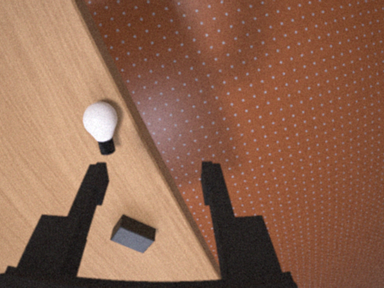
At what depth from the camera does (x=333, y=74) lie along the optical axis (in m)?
1.107

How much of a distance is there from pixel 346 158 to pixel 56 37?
155.4 cm

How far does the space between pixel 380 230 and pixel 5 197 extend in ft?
7.983

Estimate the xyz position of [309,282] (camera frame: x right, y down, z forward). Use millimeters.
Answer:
(1079, 1232, 1977)

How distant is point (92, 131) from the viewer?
0.630ft

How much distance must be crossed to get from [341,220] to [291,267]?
54.5cm

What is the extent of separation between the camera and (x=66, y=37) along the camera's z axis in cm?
17.9

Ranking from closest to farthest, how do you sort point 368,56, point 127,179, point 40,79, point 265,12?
point 40,79, point 127,179, point 265,12, point 368,56

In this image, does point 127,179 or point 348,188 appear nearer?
point 127,179

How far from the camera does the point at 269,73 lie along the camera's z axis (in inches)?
43.09

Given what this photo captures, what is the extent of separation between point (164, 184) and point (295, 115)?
3.608 feet

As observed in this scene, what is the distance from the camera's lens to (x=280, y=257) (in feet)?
5.691

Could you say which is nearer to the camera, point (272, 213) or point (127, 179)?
point (127, 179)

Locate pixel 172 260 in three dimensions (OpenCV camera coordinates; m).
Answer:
(-0.023, 0.149, 0.311)

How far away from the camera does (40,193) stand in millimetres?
251

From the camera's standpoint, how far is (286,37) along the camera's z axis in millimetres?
1021

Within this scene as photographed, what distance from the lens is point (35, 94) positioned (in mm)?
199

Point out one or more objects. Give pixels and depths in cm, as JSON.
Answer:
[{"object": "bulb", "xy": [102, 125], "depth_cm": 19.0}, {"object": "block", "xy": [133, 233], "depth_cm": 25.6}]
